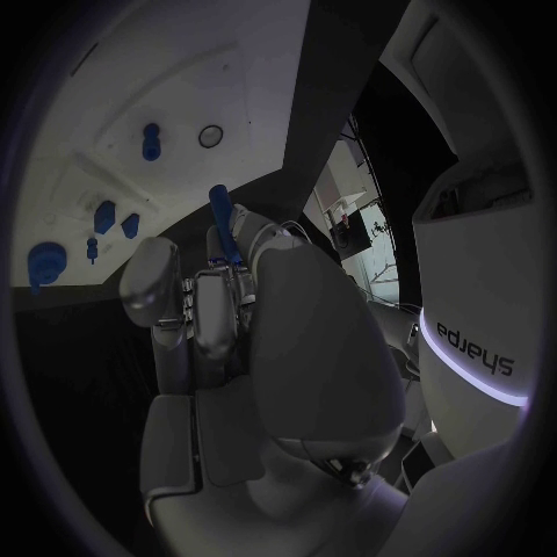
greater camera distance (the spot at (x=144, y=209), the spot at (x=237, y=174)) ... spot at (x=237, y=174)
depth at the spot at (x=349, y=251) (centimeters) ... 156
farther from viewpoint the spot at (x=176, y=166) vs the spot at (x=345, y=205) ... spot at (x=345, y=205)
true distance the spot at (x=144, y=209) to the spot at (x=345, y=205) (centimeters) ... 163
